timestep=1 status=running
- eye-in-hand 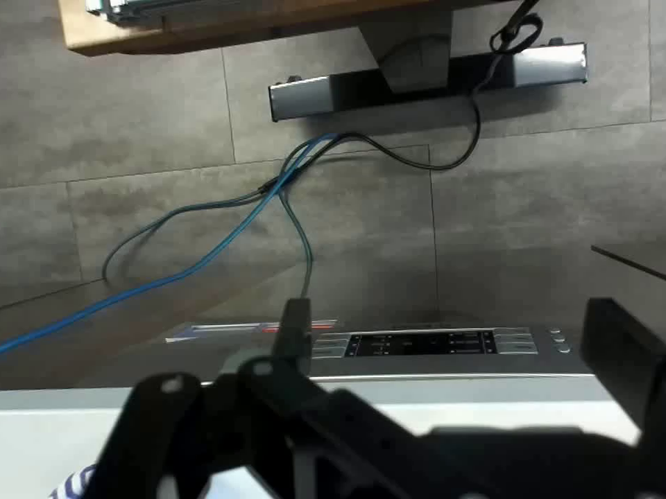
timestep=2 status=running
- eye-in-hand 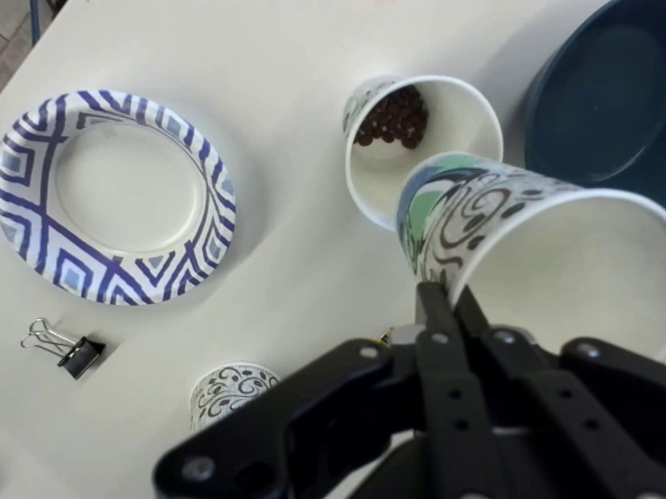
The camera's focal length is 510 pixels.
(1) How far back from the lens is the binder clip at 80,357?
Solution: Around 0.42 m
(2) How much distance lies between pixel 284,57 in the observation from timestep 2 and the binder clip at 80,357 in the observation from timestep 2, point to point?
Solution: Around 0.28 m
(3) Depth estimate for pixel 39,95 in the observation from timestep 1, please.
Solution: Around 1.32 m
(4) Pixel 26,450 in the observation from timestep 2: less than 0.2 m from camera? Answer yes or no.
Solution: No
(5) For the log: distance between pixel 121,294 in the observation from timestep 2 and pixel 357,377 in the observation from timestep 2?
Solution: Around 0.30 m
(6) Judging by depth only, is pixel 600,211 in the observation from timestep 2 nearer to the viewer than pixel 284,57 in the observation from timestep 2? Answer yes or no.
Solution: Yes
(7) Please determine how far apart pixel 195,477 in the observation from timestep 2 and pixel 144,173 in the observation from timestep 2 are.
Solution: Around 0.32 m
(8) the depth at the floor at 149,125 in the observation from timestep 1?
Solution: Around 1.27 m
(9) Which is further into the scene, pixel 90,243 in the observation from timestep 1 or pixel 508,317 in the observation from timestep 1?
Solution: Pixel 90,243 in the observation from timestep 1
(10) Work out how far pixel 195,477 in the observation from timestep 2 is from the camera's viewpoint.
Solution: Around 0.08 m
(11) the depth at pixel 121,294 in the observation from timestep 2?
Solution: Around 0.37 m
